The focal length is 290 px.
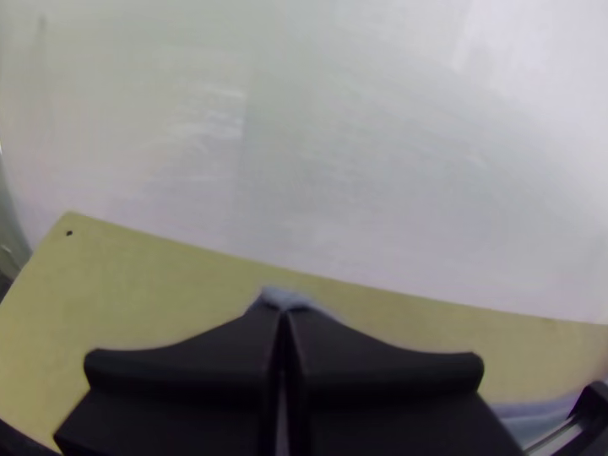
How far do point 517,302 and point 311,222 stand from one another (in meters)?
0.45

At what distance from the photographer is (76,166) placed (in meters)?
0.34

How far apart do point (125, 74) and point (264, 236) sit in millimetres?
275

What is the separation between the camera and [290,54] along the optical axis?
0.24 metres

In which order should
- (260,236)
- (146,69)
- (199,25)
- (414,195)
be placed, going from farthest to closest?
(260,236) → (414,195) → (146,69) → (199,25)

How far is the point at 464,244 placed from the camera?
0.37m

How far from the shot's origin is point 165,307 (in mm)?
188

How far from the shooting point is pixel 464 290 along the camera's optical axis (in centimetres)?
42.8

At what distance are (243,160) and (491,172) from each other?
0.30m

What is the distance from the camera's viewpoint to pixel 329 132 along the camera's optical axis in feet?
0.96

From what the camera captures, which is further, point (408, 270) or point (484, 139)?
point (408, 270)

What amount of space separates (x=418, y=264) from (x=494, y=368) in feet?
0.67

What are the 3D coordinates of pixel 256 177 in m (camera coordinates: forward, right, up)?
(0.336, -0.055, 0.059)

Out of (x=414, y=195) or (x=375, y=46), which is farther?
(x=414, y=195)

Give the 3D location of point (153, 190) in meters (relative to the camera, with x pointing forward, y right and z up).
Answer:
(0.355, -0.203, 0.052)

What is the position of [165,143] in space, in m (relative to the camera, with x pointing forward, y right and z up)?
(0.310, -0.164, 0.103)

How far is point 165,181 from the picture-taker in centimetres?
34.6

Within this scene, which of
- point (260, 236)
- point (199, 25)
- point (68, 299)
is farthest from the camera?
point (260, 236)

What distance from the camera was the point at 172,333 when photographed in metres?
0.18

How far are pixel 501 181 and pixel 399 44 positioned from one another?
0.691 ft

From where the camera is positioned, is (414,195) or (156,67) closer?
(156,67)

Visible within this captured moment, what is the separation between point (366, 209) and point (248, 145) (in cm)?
15.9

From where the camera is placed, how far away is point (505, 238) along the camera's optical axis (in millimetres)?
359
